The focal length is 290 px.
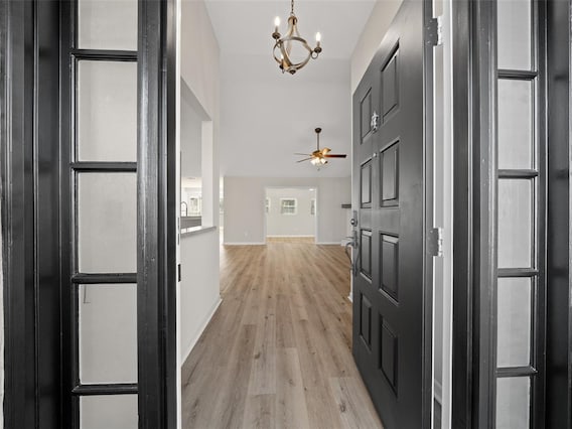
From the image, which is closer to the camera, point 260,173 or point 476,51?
point 476,51

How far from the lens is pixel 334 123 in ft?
21.0

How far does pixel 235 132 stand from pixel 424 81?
6316mm

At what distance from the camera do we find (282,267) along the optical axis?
595cm

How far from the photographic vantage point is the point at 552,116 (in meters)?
0.84

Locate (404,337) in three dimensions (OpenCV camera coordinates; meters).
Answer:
(0.50, 0.52, 1.20)

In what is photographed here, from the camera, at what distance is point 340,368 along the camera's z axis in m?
2.05

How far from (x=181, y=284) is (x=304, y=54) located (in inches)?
132

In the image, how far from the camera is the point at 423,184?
1062 millimetres

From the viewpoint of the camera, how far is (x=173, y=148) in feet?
3.20

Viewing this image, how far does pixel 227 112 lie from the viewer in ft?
20.0

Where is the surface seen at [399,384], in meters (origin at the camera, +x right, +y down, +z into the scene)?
(0.50, 0.75, 1.25)

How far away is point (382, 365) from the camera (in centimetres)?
149

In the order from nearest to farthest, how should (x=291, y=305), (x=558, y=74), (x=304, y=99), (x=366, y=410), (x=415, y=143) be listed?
1. (x=558, y=74)
2. (x=415, y=143)
3. (x=366, y=410)
4. (x=291, y=305)
5. (x=304, y=99)

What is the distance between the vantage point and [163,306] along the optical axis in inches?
36.2

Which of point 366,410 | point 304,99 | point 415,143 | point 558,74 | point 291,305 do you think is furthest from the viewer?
point 304,99

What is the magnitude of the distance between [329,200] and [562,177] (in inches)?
365

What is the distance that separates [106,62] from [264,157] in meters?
7.37

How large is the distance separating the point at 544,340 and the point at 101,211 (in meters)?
1.45

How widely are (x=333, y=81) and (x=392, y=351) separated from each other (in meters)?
4.67

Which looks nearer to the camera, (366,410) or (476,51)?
(476,51)

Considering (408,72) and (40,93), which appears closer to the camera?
(40,93)

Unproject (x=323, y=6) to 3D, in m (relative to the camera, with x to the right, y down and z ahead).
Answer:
(0.36, -1.99, 2.72)
